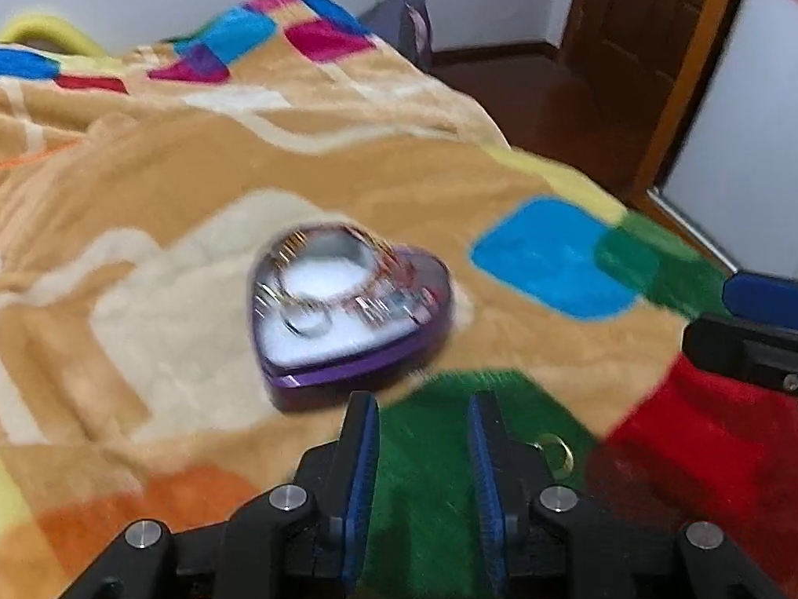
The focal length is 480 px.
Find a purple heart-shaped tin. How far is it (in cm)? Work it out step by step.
Location: (350, 320)
Opposite edges: (251, 333), (449, 278)
Apparent span = sqrt((449 - 251)^2 + (333 - 278)^2) = 205 px
True span ≈ 9.5 cm
Distance from the camera = focal length * true span / apparent span = 480 * 9.5 / 205 = 22.2 cm
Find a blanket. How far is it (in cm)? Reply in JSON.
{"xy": [110, 250], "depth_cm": 25.1}
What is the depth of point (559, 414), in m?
0.209
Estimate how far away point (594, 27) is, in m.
1.773
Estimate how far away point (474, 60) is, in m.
1.919
